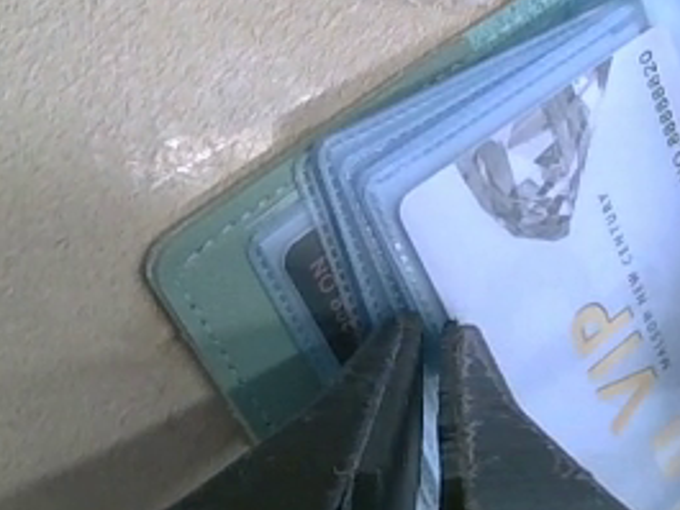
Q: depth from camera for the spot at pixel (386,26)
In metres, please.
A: 0.143
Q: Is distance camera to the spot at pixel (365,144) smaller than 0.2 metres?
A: yes
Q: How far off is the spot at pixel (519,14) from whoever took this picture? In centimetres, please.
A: 15.3
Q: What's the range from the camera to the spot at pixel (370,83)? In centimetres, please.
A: 14.5
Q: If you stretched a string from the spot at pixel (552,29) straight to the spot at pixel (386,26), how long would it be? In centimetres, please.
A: 2.7
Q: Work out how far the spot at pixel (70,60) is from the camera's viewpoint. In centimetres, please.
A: 12.3
